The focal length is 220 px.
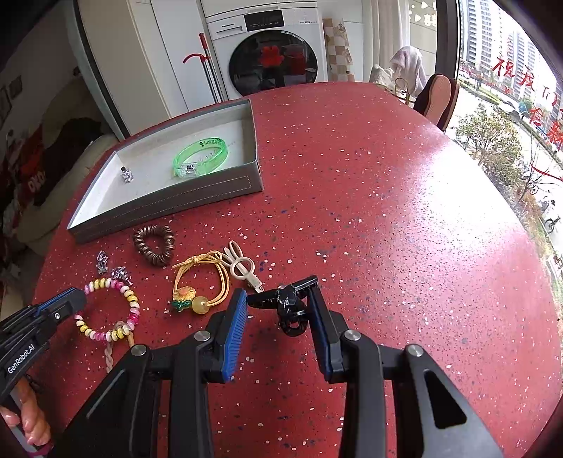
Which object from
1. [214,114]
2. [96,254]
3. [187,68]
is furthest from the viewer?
[187,68]

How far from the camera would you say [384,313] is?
0.13 meters

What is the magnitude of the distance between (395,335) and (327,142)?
0.23 metres

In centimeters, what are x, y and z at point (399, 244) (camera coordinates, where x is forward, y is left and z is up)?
(15.7, -10.1, -0.3)

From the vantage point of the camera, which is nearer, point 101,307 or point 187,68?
point 101,307

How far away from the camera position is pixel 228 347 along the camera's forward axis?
2.78 inches

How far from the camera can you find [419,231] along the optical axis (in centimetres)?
16.1

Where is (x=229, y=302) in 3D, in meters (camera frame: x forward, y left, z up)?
(0.101, 0.022, -0.030)

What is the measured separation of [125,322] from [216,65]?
1252mm

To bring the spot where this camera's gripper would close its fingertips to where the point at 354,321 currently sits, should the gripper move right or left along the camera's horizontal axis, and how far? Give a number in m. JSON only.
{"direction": "right", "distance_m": 0.052}

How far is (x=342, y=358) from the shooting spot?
0.219ft

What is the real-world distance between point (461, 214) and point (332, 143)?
17.7 centimetres

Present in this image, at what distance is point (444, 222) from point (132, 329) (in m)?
0.30

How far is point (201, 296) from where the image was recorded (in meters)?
0.15

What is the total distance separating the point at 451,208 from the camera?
167 mm

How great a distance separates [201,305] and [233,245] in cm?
6.0

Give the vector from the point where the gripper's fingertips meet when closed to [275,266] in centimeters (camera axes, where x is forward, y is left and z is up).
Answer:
(3.6, 0.1, 1.7)

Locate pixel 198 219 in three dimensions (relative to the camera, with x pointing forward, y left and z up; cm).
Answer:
(20.7, 7.7, 2.1)

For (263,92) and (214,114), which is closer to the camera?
(214,114)

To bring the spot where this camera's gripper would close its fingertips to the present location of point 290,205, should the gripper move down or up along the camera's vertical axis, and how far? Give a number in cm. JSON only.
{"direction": "up", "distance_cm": 6.9}

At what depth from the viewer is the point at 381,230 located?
167 millimetres

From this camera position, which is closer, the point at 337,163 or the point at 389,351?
the point at 389,351

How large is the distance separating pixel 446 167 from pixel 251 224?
0.825 ft

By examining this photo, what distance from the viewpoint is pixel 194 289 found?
0.538ft

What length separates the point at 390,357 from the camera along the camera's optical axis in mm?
65

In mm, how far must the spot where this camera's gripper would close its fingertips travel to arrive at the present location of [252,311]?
29

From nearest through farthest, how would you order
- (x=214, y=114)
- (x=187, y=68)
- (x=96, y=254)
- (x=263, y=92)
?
(x=96, y=254), (x=214, y=114), (x=263, y=92), (x=187, y=68)
